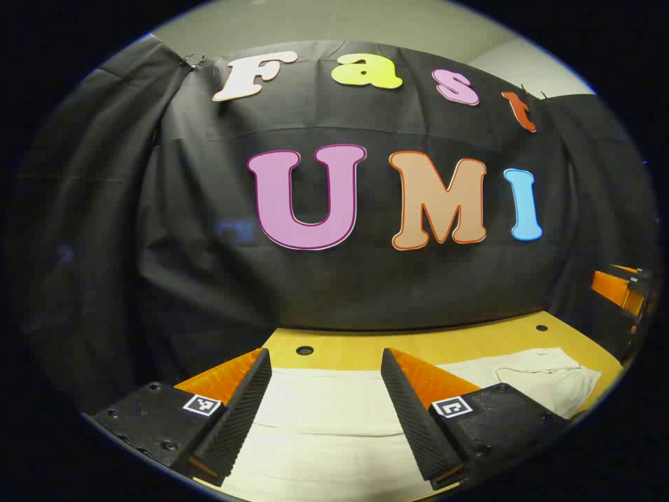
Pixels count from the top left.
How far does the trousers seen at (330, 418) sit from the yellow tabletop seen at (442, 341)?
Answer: Around 17.2 in.
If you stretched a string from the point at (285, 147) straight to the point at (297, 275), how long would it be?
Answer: Around 16.6 in.
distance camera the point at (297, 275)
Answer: Around 25.3 in.
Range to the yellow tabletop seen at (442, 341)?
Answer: Around 23.0 in.
